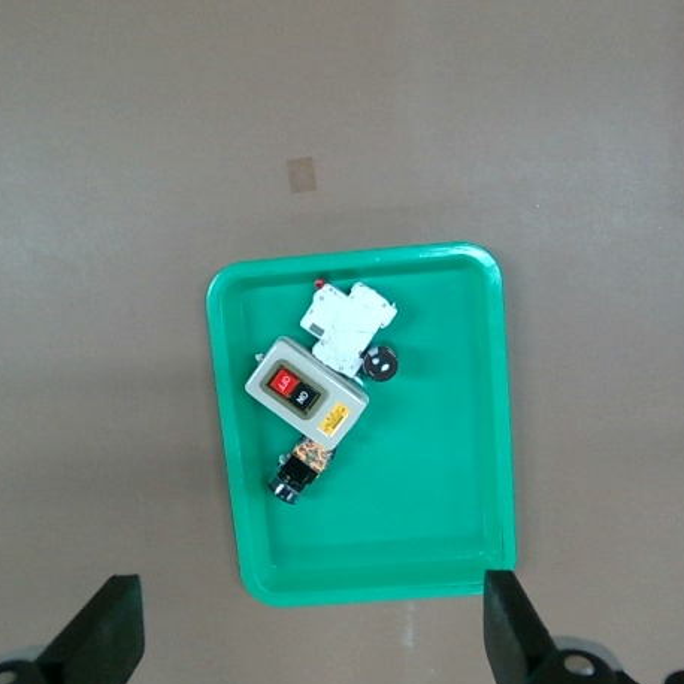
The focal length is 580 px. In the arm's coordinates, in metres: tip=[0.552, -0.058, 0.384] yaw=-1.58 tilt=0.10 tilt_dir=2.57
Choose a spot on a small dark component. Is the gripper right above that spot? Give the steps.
Small dark component: pixel (380, 365)
Spot straight below the gripper: (361, 370)
Gap right in the picture ≈ 0.016 m
Gap up in the picture ≈ 0.004 m
Picture right, in the arm's axes = (cos(yaw), sin(yaw)) = (cos(-1.58), sin(-1.58)) = (-0.009, -1.000)
Picture up, in the arm's axes = (-sin(yaw), cos(yaw)) = (1.000, -0.009)
Move = gap right * picture right + gap up * picture up = 0.016 * (-0.009, -1.000) + 0.004 * (1.000, -0.009) = (0.004, -0.016) m
Target = tip + move = (0.552, -0.058) + (0.004, -0.016) = (0.556, -0.074) m
Distance to move = sqrt(0.004^2 + (-0.016)^2) = 0.016 m
Lined up (within 0.02 m)? 0.016 < 0.02, so yes
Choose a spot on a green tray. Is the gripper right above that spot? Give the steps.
Green tray: pixel (405, 518)
Spot straight below the gripper: (361, 370)
Gap right in the picture ≈ 0.039 m
Gap up in the picture ≈ -0.158 m
Picture right, in the arm's axes = (cos(yaw), sin(yaw)) = (cos(-1.58), sin(-1.58)) = (-0.009, -1.000)
Picture up, in the arm's axes = (-sin(yaw), cos(yaw)) = (1.000, -0.009)
Move = gap right * picture right + gap up * picture up = 0.039 * (-0.009, -1.000) + (-0.158) * (1.000, -0.009) = (-0.158, -0.038) m
Target = tip + move = (0.552, -0.058) + (-0.158, -0.038) = (0.394, -0.096) m
Distance to move = sqrt((-0.158)^2 + (-0.038)^2) = 0.163 m
Lined up (within 0.02 m)? 0.163 >= 0.02, so no
